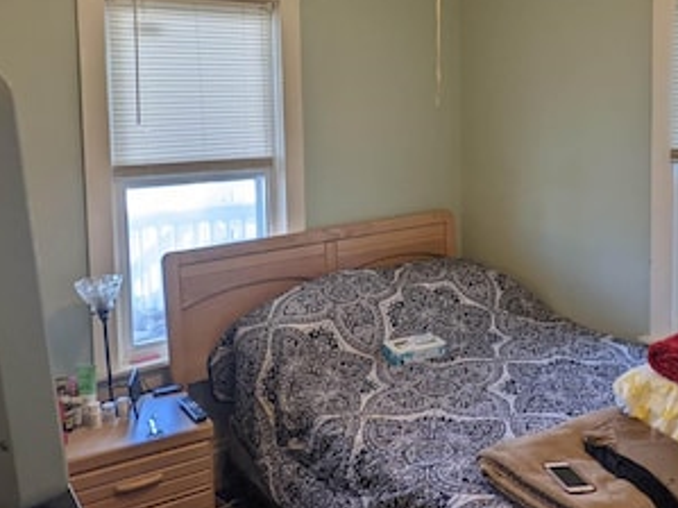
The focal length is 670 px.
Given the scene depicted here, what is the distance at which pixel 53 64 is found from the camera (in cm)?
250

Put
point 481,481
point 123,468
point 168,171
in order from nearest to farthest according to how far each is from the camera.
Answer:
point 481,481, point 123,468, point 168,171

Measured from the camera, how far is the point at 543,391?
230 cm

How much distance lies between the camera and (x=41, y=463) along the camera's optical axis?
0.87 m

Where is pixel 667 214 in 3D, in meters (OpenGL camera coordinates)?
(1.32, 0.16, -2.58)

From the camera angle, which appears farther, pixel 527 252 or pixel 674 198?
pixel 527 252

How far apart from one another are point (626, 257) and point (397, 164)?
118 centimetres

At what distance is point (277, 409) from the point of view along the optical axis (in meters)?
2.46

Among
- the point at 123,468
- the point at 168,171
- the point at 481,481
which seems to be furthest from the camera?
the point at 168,171

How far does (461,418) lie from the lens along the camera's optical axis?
7.13 feet

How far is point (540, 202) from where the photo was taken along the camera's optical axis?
312 cm

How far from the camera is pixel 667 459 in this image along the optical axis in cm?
165

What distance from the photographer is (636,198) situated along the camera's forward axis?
269 centimetres

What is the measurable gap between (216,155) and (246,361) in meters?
0.87

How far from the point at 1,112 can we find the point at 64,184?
196cm

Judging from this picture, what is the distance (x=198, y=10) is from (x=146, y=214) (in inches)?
33.9

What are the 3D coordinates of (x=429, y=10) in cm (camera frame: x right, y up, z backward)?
(47, 126, -329)

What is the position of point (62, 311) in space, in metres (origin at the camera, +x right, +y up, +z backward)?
(-1.03, -0.20, -2.68)

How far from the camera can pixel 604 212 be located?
2.83 m

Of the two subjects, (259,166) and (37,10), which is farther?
(259,166)

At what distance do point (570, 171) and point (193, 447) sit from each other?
75.4 inches

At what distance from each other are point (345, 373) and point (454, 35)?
1.89 metres

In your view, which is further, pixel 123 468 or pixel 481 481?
pixel 123 468
